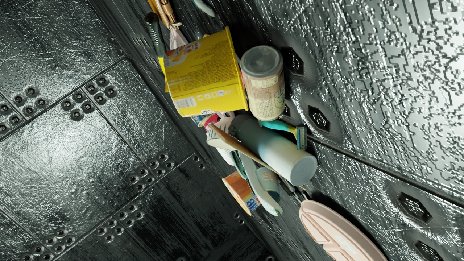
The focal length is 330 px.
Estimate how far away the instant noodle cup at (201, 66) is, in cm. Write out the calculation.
Edge pixels: (227, 26), (247, 110)
True size parallel to the image plane ≈ 13.9 cm
Size in the image = √((247 - 227)² + (110 - 26)²) = 86 px
Distance from the camera = focal length · true size / size in the image = 330 · 13.9 / 86 = 53.3 cm
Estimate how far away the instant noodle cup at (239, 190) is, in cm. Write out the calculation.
Edge pixels: (229, 174), (254, 210)
True size parallel to the image plane ≈ 14.1 cm
Size in the image = √((254 - 229)² + (210 - 174)²) = 44 px
Distance from the camera = focal length · true size / size in the image = 330 · 14.1 / 44 = 105.8 cm
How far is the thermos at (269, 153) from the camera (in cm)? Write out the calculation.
Edge pixels: (236, 116), (312, 177)
True size parallel to the image plane ≈ 19.6 cm
Size in the image = √((312 - 236)² + (177 - 116)²) = 97 px
Distance from the camera = focal length · true size / size in the image = 330 · 19.6 / 97 = 66.7 cm
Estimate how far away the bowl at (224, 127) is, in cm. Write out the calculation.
Edge pixels: (226, 116), (226, 149)
True size parallel to the image plane ≈ 8.4 cm
Size in the image = 149 - 116 = 33 px
Distance from the camera = focal length · true size / size in the image = 330 · 8.4 / 33 = 84.0 cm
